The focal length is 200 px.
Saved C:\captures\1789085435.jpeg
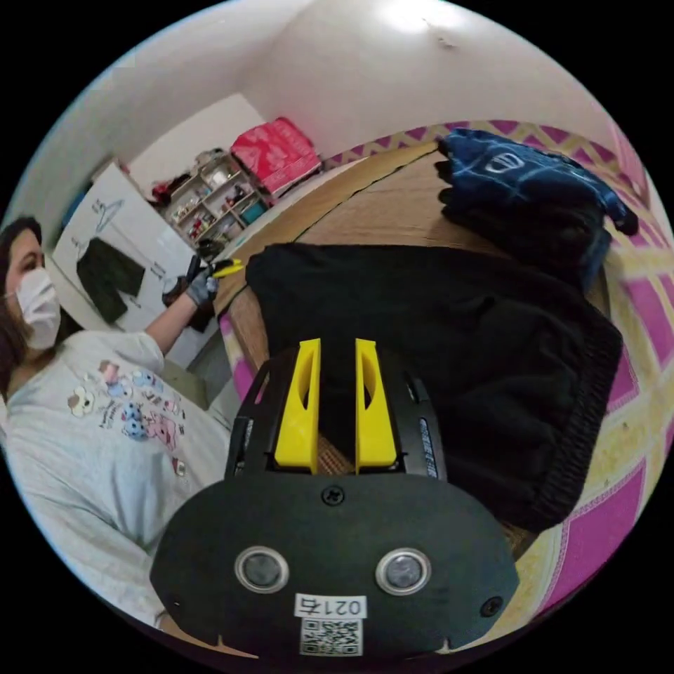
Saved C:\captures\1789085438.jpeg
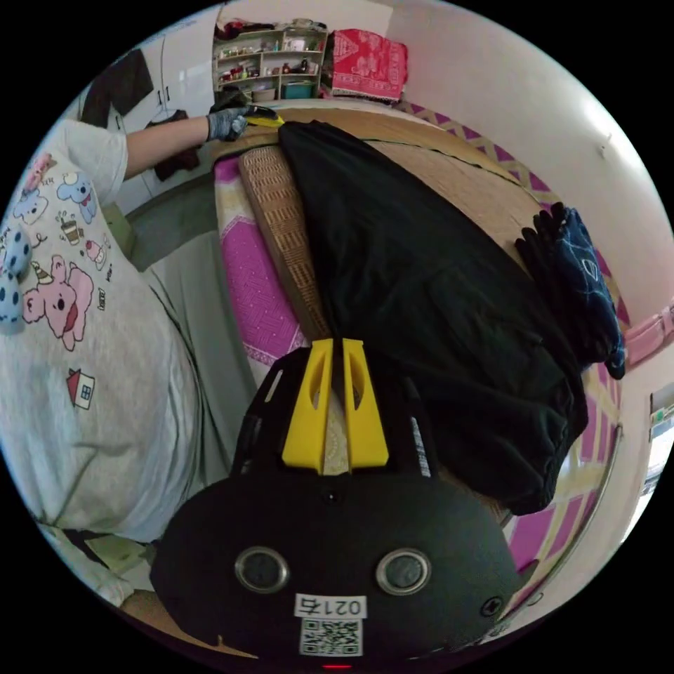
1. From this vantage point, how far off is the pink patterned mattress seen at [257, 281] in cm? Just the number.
24.2
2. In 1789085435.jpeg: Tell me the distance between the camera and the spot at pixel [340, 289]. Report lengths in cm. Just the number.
42.5
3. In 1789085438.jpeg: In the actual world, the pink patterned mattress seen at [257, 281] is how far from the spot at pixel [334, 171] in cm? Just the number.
31.4
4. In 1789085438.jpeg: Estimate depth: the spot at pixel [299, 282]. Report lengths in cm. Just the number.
24.0
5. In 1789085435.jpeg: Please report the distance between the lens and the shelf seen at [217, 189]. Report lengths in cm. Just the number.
205.4
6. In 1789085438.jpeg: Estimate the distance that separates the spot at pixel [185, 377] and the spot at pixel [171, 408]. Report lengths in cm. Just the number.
6.7
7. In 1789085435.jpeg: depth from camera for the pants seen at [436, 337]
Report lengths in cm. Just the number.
25.5
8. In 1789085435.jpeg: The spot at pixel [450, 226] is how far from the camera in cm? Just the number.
38.8
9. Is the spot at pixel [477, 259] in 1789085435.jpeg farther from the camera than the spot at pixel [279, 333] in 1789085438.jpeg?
Yes.
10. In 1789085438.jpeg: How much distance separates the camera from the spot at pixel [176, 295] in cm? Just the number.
36.7
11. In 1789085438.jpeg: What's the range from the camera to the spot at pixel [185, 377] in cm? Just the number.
27.0
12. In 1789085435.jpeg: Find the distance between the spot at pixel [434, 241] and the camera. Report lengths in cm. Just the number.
38.3
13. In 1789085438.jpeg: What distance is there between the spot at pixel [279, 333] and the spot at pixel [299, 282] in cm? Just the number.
7.1
